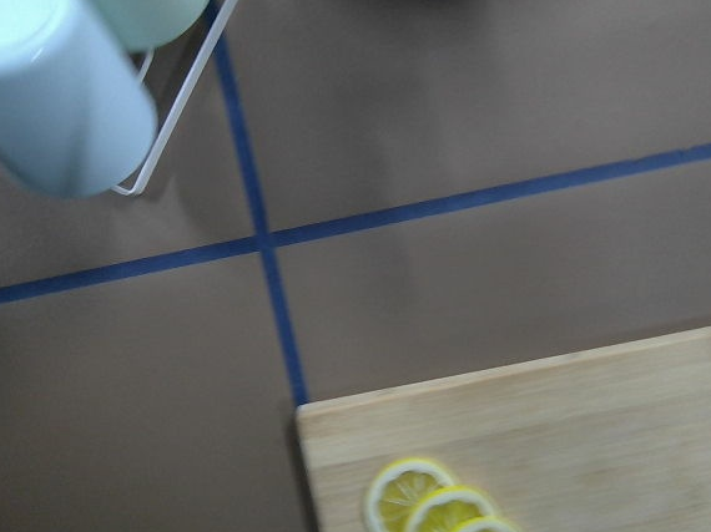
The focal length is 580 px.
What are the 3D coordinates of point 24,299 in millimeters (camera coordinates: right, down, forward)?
(-207, 21, 360)

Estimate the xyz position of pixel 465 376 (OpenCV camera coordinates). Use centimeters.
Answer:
(6.9, 7.0, 36.2)

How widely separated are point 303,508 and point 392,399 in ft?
0.310

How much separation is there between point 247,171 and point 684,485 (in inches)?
13.19

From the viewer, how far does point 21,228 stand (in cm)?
35.8

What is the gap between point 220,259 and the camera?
36.1 centimetres

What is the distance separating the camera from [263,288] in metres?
0.362

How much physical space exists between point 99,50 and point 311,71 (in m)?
0.155

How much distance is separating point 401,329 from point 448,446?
0.077m

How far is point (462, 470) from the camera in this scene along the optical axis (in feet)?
1.168

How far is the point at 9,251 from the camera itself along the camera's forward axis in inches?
14.13

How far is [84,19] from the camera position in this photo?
0.696 feet

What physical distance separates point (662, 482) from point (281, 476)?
9.43 inches

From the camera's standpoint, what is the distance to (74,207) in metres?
0.358

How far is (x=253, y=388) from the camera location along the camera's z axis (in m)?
0.365

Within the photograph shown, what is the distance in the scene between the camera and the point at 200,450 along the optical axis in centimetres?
36.6

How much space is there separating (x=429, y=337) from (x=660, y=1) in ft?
0.813

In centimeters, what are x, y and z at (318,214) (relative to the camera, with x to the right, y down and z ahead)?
(-2.3, -3.2, 36.1)
